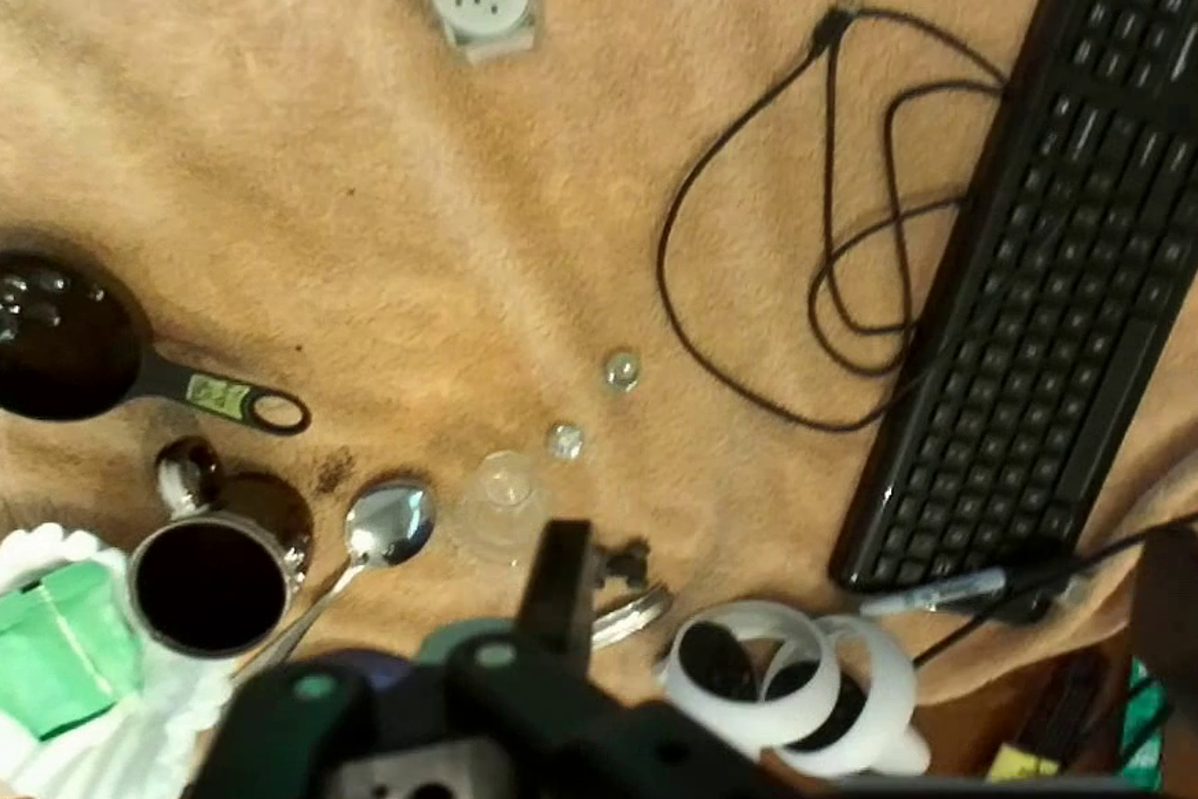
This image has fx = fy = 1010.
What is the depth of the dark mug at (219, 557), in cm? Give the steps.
Physical size: about 9.1 cm
Edges: (195, 655), (241, 473)
Size in pixels = sqrt((241 - 195)^2 + (655 - 473)^2) = 188 px
Distance from the camera = focal length * physical size / size in pixels = 1010 * 9.1 / 188 = 48.9 cm
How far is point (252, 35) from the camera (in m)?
0.48
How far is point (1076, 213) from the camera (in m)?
0.53
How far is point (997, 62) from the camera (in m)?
0.52
